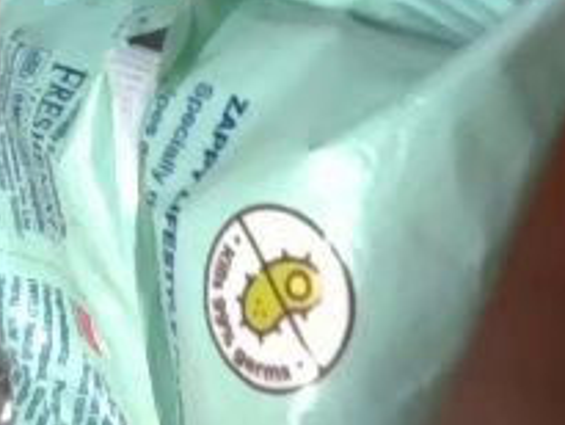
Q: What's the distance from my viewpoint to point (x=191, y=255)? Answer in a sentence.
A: The distance between the lens and point (x=191, y=255) is 8.1 centimeters.
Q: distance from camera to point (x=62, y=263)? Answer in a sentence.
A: Looking through the camera, point (x=62, y=263) is about 13.3 centimeters away.
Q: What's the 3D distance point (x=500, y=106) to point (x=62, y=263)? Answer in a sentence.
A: The real-world distance between point (x=500, y=106) and point (x=62, y=263) is approximately 8.2 centimeters.
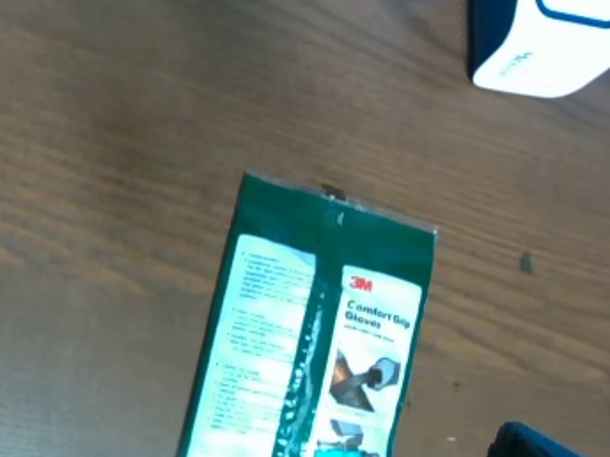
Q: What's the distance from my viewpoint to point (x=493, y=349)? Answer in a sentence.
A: The distance between the lens and point (x=493, y=349) is 41.8 centimeters.
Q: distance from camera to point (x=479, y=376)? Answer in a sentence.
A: Looking through the camera, point (x=479, y=376) is about 41.0 centimeters away.
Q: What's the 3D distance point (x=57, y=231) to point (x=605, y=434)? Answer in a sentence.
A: The real-world distance between point (x=57, y=231) and point (x=605, y=434) is approximately 40.5 centimeters.
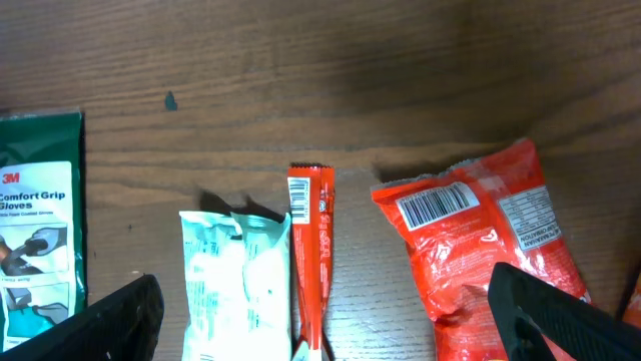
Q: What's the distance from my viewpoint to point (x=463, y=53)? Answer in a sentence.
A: The distance between the lens and point (x=463, y=53) is 22.7 centimeters.
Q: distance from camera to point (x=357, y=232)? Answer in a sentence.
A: Looking through the camera, point (x=357, y=232) is about 23.3 centimeters away.
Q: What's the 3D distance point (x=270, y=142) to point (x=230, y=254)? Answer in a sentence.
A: The real-world distance between point (x=270, y=142) and point (x=230, y=254) is approximately 8.5 centimeters.
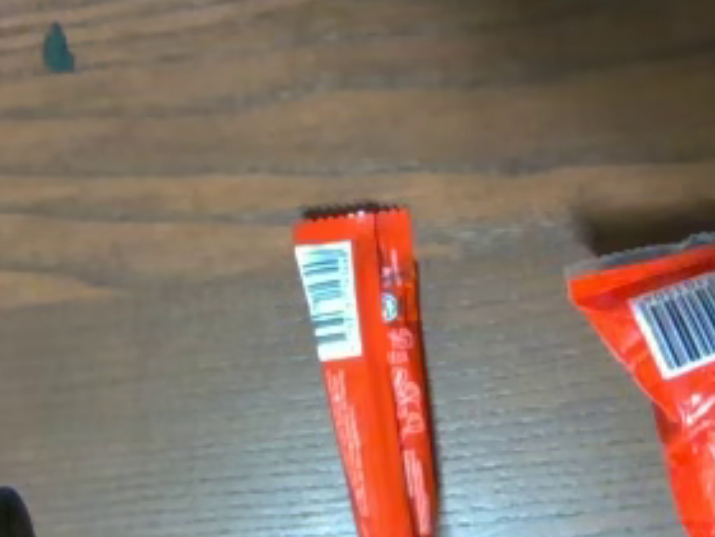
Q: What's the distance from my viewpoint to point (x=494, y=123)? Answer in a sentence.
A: The distance between the lens and point (x=494, y=123) is 23.3 centimeters.
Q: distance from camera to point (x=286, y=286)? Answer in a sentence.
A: Looking through the camera, point (x=286, y=286) is about 24.6 centimeters away.
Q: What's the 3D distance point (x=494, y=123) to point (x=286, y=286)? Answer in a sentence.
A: The real-world distance between point (x=494, y=123) and point (x=286, y=286) is approximately 7.7 centimeters.
